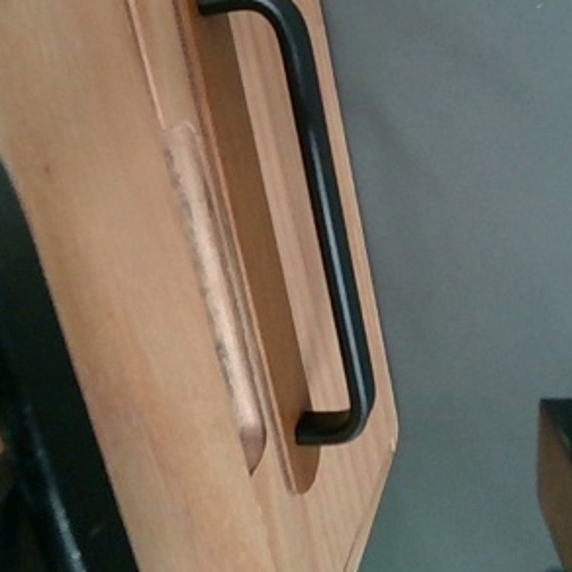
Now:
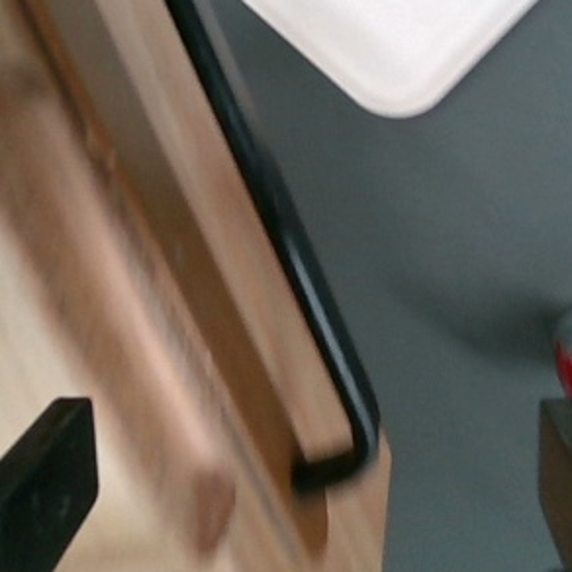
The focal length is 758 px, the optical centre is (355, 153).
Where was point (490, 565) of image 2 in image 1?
out of view
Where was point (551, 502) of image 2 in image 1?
on the gripper
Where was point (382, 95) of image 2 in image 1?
out of view
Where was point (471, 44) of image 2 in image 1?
out of view
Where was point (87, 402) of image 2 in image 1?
on the gripper
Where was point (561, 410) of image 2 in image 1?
on the gripper
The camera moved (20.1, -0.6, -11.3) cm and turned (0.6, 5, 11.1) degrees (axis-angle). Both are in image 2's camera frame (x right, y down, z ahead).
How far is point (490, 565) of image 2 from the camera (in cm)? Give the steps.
Match in image 1: out of view, so can't triangulate
Depth ≈ 56.7 cm
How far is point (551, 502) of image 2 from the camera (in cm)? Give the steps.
Match in image 1: it moves with the camera, so can't triangulate
Depth ≈ 13.0 cm
